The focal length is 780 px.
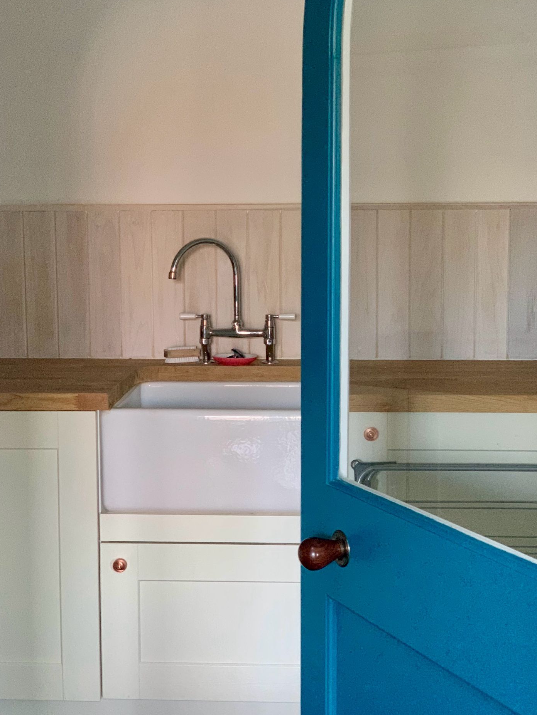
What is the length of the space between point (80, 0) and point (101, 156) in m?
0.46

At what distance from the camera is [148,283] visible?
7.80ft

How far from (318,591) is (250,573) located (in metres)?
0.76

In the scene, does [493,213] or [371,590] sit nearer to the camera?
[493,213]

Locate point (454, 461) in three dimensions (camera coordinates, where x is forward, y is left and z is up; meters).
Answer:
(0.87, -0.21, -0.12)

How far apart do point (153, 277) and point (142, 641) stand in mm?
1071

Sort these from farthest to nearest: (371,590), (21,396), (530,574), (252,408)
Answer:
(252,408)
(21,396)
(371,590)
(530,574)

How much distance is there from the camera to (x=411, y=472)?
91cm

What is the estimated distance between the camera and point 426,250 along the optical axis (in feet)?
2.90

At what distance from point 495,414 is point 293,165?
1613 mm

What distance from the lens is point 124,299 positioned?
7.82 feet

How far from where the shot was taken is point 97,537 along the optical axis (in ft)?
5.79

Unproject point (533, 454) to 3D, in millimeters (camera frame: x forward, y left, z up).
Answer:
(761, -260, -95)

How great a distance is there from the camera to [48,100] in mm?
2333

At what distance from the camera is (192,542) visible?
1781mm

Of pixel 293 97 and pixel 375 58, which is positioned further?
pixel 293 97

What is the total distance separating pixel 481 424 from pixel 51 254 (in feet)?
5.92

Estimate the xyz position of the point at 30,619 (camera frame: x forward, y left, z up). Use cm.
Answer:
(177, 54, -59)

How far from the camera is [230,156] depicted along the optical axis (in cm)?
234

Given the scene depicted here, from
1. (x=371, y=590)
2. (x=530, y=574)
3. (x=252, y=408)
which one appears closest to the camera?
(x=530, y=574)

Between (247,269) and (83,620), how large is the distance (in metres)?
1.11

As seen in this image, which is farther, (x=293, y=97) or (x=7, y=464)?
(x=293, y=97)

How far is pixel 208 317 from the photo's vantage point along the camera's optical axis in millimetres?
2323
